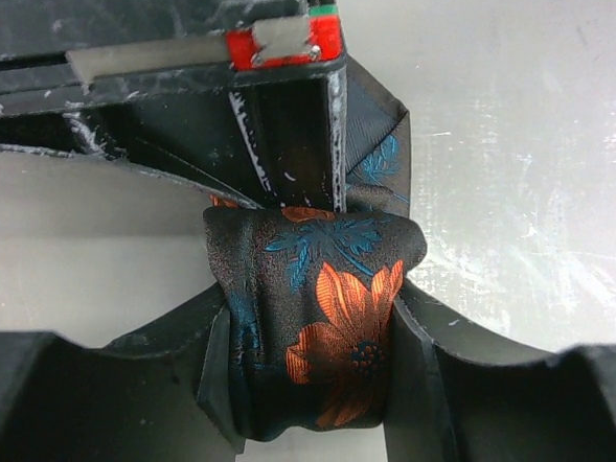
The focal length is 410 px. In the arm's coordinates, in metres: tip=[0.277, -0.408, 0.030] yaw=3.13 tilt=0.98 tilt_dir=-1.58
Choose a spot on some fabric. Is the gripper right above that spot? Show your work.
Fabric: at (310, 278)
Where the gripper would land: (314, 264)
Offset right in the picture ≈ 0.000 m
Offset up in the picture ≈ -0.003 m
Picture right, in the arm's axes = (cos(yaw), sin(yaw)) = (cos(3.13), sin(3.13)) = (-1.000, 0.012)
Picture up, in the arm's axes = (-sin(yaw), cos(yaw)) = (-0.012, -1.000)
Move = offset right · picture right + offset up · picture up = 0.000 · (-1.000, 0.012) + (-0.003) · (-0.012, -1.000) = (0.000, 0.003) m
New position = tip + move = (0.277, -0.408) + (0.000, 0.003) = (0.277, -0.405) m
Length of the move = √(0.000² + 0.003²) = 0.003 m
Lined up (within 0.02 m)? 0.003 < 0.02, so yes
